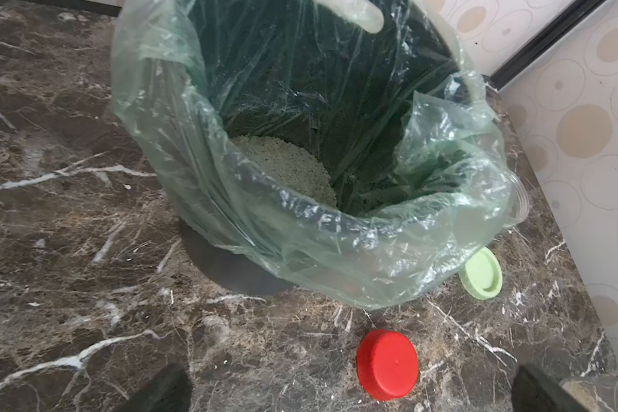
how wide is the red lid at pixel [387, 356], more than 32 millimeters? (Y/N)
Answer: Y
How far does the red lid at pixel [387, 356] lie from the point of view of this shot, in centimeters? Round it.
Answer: It's roughly 37 centimeters from the lens.
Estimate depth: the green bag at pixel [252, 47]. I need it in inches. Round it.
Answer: About 11 inches.
